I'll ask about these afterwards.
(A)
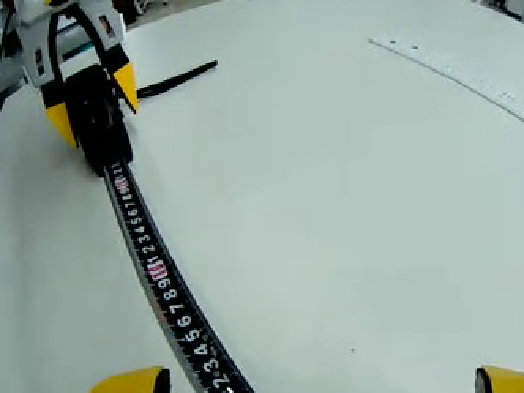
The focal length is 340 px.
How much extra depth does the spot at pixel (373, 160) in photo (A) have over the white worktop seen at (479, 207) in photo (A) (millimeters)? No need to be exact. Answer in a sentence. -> Depth-wise, the spot at pixel (373, 160) in photo (A) exceeds the white worktop seen at (479, 207) in photo (A) by 46 millimetres.
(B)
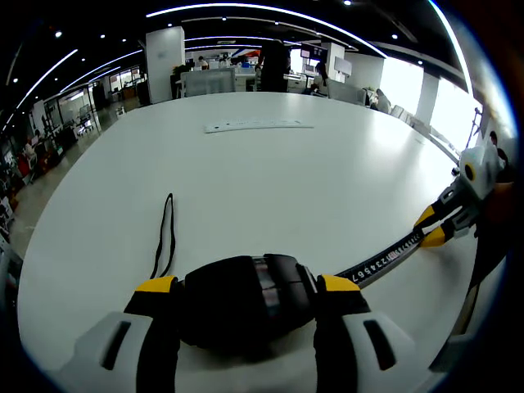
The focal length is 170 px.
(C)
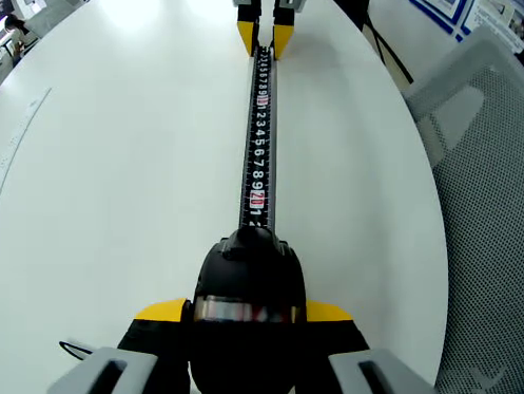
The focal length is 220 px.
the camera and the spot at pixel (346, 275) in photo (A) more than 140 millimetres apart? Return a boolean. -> true
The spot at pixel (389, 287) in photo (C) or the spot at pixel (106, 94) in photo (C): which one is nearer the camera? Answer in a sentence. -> Between the spot at pixel (389, 287) in photo (C) and the spot at pixel (106, 94) in photo (C), the lens is nearest to the spot at pixel (389, 287) in photo (C).
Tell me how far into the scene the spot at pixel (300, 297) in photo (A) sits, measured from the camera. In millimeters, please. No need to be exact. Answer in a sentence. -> From the lens, the spot at pixel (300, 297) in photo (A) is about 182 millimetres away.
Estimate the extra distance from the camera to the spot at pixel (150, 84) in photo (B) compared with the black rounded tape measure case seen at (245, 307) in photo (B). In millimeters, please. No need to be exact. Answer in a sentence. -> From the camera, the spot at pixel (150, 84) in photo (B) is more distant than the black rounded tape measure case seen at (245, 307) in photo (B) by 3457 millimetres.
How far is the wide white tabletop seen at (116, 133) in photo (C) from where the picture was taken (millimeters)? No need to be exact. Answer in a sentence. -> The estimated depth of the wide white tabletop seen at (116, 133) in photo (C) from the camera is 186 millimetres.
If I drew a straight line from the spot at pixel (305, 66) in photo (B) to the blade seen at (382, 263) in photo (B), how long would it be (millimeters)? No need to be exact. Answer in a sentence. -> Going straight from the spot at pixel (305, 66) in photo (B) to the blade seen at (382, 263) in photo (B) covers 3924 millimetres.
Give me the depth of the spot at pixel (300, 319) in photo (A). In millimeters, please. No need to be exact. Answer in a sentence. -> The distance between the lens and the spot at pixel (300, 319) in photo (A) is 172 millimetres.
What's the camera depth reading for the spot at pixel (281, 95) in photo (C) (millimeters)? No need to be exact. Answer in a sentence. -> Relative to the camera, the spot at pixel (281, 95) in photo (C) sits at a depth of 214 millimetres.
